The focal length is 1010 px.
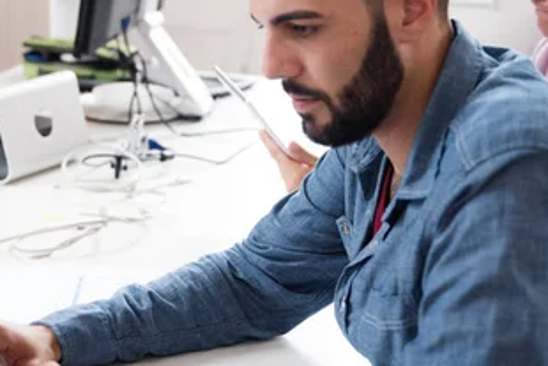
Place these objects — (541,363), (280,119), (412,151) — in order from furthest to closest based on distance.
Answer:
(280,119), (412,151), (541,363)

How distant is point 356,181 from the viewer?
1.20 m

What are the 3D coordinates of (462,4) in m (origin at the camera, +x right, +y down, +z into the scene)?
(0.57, -0.54, 3.07)

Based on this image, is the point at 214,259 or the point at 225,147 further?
the point at 225,147

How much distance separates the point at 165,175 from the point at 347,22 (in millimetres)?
1019

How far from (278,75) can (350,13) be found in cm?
11

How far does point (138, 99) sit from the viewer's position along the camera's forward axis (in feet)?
7.65

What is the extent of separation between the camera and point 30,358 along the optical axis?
109 centimetres

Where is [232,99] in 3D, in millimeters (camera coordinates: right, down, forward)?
(-111, -223, 2692)

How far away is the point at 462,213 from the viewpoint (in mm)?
892

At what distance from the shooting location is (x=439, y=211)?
923 mm

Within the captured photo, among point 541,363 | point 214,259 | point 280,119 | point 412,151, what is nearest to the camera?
point 541,363

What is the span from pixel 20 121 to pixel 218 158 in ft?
1.40

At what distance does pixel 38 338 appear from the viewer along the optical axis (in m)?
1.12

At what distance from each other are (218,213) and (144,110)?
770 millimetres

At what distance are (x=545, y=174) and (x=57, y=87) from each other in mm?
1362

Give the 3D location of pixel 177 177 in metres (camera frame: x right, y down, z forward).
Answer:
(-0.19, -0.01, 1.98)

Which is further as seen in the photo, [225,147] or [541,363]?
[225,147]

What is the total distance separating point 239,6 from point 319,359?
2.35 meters

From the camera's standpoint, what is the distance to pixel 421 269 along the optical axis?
971 millimetres

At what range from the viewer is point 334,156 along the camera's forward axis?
1.27 m

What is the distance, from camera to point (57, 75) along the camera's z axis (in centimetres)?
207

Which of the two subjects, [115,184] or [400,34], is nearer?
[400,34]
